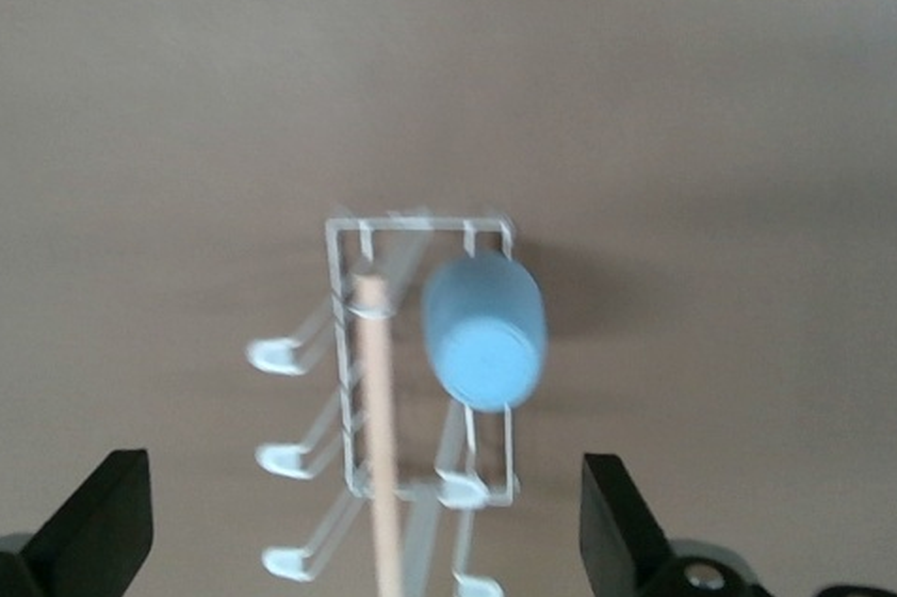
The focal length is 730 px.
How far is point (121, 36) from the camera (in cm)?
54.8
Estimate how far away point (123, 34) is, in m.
0.547
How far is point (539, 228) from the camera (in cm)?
53.3
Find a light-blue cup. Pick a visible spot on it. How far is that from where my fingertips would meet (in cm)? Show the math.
Where the fingertips would meet: pixel (365, 496), depth: about 16.4 cm
Light-blue cup: pixel (483, 302), depth: about 40.3 cm
Ahead = object depth - fingertip depth = 40.3 - 16.4 = 23.9 cm
Right of the fingertips: about 5.0 cm
Down from the fingertips: about -1.7 cm
Total distance = sqrt(ahead^2 + right^2 + down^2) = sqrt(23.9^2 + 5.0^2 + (-1.7)^2) = 24.5 cm
